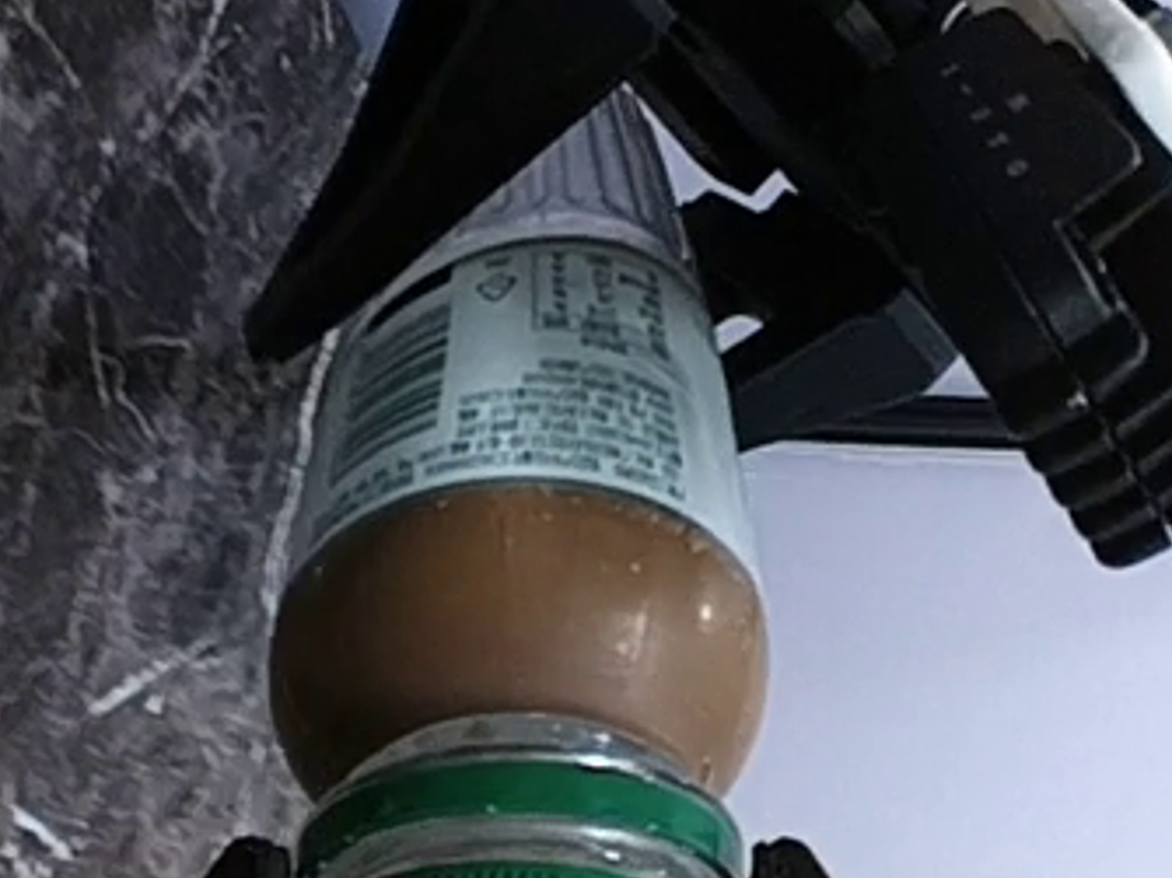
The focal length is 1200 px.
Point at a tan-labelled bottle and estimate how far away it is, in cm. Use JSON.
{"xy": [519, 540], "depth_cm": 10.5}
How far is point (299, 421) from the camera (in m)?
0.579
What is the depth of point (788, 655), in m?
0.794
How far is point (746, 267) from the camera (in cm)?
17.8
